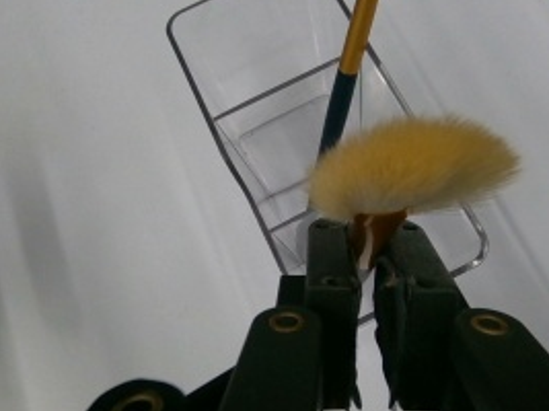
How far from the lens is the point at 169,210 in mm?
258

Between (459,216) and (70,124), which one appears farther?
(70,124)

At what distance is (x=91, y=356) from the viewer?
0.244 metres

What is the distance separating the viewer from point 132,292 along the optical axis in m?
0.249

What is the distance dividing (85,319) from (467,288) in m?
0.204

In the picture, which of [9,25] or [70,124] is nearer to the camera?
[70,124]

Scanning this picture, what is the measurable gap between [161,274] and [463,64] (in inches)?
8.21

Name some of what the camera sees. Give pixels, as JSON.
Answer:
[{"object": "clear plastic divided organiser", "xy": [233, 64]}]

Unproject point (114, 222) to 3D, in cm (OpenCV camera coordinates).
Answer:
(-9.0, 1.0, 26.2)

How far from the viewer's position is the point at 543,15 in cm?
25.1

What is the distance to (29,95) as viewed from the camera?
29.8 centimetres

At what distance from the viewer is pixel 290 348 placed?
65 millimetres

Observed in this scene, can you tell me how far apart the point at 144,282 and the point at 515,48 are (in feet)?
0.816

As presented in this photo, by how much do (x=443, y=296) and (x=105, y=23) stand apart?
29.9cm

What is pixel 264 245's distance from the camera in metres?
0.242

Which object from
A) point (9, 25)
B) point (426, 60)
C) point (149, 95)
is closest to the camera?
point (426, 60)

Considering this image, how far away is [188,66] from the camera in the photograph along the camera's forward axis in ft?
0.926

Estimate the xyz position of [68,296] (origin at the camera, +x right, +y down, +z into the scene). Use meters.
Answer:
(-0.113, 0.051, 0.255)
